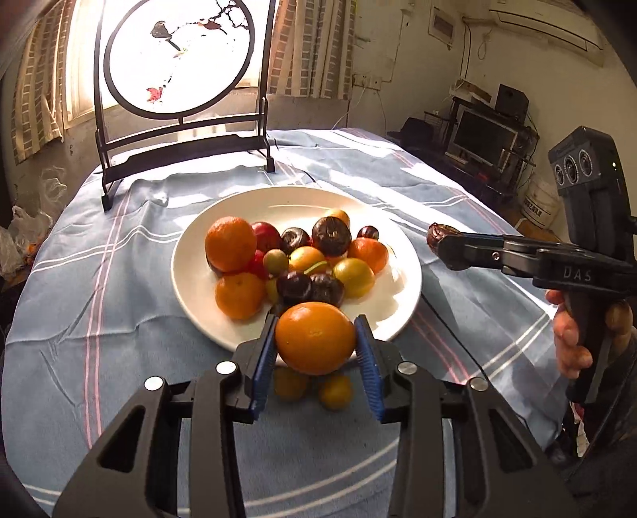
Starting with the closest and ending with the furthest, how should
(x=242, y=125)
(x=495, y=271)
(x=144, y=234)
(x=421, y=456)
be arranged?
(x=421, y=456) → (x=144, y=234) → (x=495, y=271) → (x=242, y=125)

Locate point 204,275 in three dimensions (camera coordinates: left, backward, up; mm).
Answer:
(113, -229, -14)

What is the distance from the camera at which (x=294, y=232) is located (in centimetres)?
26.0

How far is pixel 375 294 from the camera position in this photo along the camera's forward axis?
24.2cm

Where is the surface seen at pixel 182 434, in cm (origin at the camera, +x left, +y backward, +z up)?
(9.7, -12.5, -12.5)

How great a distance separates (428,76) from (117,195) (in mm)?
1767

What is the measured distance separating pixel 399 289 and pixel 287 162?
0.397 m

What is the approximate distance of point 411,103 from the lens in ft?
4.110

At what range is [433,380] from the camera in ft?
0.222

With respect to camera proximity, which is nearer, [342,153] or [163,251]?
[163,251]

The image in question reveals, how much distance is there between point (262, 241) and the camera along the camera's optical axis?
0.237 meters

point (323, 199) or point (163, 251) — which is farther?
point (323, 199)

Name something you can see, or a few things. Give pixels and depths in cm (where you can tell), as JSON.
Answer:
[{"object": "blue cloth", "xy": [80, 351]}, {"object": "orange", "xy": [315, 338], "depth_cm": 10.1}, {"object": "white plate", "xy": [392, 315], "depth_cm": 21.0}, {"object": "round picture stand", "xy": [179, 60]}]

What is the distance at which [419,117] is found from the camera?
132.3 cm

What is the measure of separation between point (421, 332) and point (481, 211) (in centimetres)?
37.8

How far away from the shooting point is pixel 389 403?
6.5cm

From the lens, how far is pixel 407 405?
6.3 centimetres

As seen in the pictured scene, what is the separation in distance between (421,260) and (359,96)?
1255 millimetres
